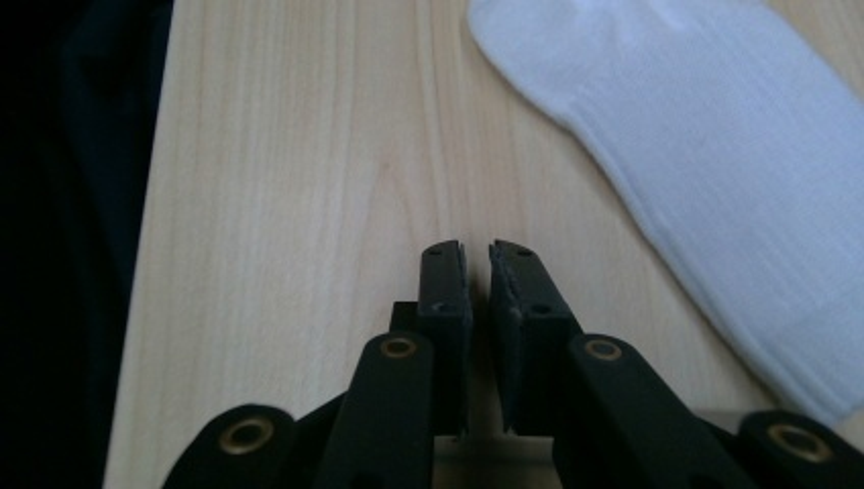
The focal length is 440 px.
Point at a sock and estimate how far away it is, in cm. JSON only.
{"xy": [714, 131], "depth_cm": 10.1}
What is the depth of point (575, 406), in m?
0.06
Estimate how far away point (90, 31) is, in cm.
18.9
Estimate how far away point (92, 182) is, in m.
0.17
